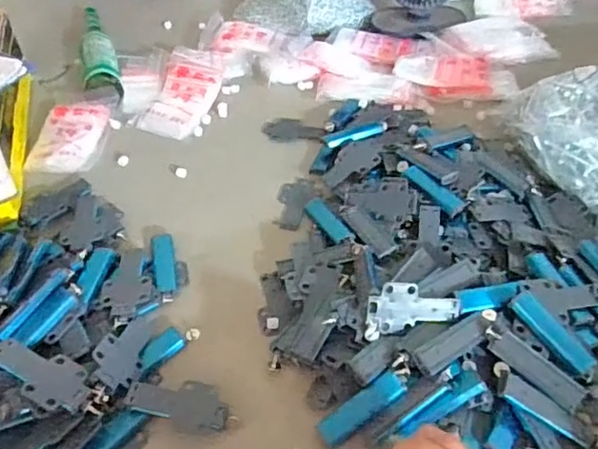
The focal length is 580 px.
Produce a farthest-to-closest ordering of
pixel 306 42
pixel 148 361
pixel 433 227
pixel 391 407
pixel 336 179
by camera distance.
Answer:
pixel 306 42, pixel 336 179, pixel 433 227, pixel 148 361, pixel 391 407

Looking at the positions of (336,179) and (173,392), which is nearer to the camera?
(173,392)

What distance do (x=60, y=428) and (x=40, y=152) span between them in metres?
0.365

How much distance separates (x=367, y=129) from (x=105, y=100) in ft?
1.111

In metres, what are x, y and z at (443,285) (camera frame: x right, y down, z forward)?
(0.125, 0.053, 0.502)

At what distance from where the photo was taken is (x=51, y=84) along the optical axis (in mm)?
808

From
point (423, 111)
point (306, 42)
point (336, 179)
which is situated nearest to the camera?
point (336, 179)

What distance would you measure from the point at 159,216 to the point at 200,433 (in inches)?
10.24

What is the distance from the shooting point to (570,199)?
60.3 centimetres

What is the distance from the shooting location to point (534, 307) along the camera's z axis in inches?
18.82

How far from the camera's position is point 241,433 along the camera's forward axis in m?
0.456

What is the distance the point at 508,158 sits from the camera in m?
0.654

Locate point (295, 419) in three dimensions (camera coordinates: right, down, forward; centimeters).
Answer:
(-0.3, 15.5, 45.9)

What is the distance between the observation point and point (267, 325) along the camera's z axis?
1.685 ft

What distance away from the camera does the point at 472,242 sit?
56.7cm

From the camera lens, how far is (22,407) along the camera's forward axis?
425 mm

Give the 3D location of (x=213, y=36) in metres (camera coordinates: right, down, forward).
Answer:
(-0.127, -0.280, 0.861)

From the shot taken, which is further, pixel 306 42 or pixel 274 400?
pixel 306 42

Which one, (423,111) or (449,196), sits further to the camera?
(423,111)

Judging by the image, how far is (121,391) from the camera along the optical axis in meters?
0.455

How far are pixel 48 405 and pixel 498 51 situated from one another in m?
0.722

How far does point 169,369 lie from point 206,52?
0.484 metres

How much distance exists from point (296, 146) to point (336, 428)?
1.182 ft
